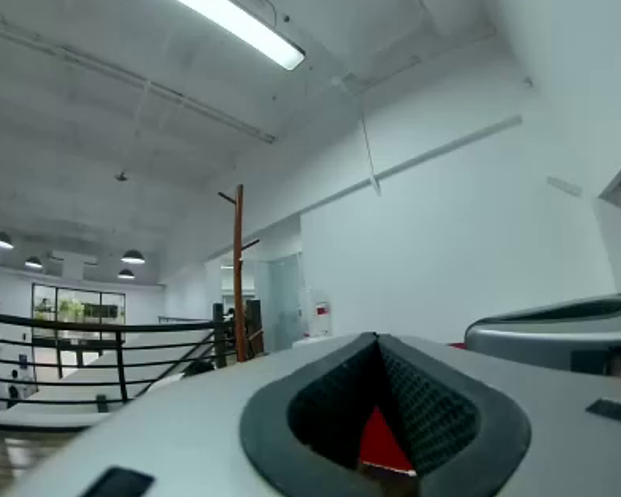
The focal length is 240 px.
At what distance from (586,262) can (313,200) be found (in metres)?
2.310

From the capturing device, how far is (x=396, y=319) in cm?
172.7

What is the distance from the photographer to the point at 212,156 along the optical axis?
3.864m

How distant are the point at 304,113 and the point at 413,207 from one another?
5.995ft

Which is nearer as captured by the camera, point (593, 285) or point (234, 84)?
point (593, 285)

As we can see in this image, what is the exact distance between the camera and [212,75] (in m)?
2.169

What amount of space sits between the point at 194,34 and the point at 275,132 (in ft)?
5.195

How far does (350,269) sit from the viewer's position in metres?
2.089

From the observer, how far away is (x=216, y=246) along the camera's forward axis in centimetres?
427.0

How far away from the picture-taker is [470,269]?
4.402 ft

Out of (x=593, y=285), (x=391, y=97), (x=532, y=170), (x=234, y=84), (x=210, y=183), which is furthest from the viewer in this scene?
(x=210, y=183)

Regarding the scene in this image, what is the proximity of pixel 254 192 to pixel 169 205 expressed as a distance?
306.7cm

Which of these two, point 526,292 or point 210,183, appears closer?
point 526,292

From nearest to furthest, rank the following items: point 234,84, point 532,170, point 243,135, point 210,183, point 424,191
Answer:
point 532,170 < point 424,191 < point 234,84 < point 243,135 < point 210,183

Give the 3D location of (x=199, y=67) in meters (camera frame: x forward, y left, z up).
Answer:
(2.049, 1.242, 1.768)

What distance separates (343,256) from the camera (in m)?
2.151

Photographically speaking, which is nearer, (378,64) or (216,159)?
(378,64)

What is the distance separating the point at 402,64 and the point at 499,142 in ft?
3.985

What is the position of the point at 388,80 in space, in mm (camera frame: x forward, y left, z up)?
(1842, -665, 1589)

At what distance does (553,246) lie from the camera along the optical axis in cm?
95.5

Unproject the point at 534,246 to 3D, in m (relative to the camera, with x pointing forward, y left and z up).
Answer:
(1.043, -1.314, -0.033)

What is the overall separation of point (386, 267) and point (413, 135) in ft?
3.557

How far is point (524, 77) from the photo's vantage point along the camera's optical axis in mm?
955
